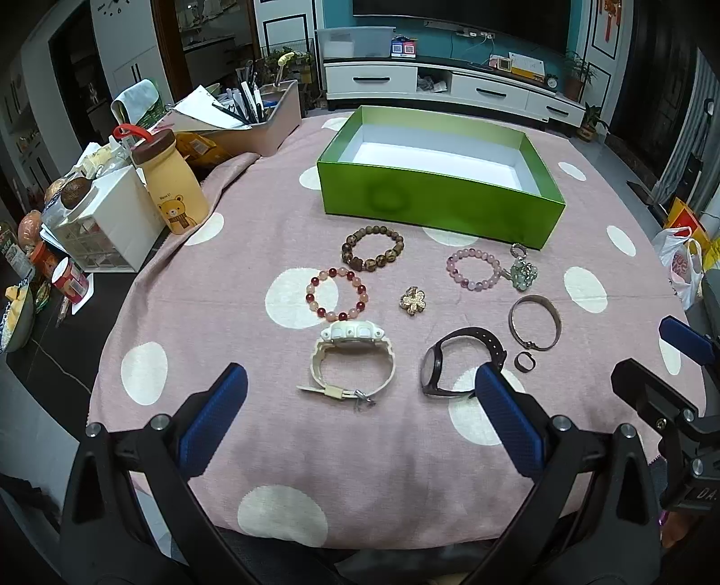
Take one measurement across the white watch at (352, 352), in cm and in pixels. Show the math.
Physical size: about 6.0 cm
Endpoints: (340, 399), (361, 320)
Size in pixels = sqrt((361 - 340)^2 + (399 - 320)^2) = 82 px
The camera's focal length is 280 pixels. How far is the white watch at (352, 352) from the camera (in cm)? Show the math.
Depth = focal length * physical size / size in pixels = 280 * 6.0 / 82 = 20.5 cm
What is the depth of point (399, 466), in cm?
17.0
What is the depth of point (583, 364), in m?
0.200
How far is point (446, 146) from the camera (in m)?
0.403
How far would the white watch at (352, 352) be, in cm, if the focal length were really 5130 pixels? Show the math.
Depth = focal length * physical size / size in pixels = 5130 * 6.0 / 82 = 375.4 cm
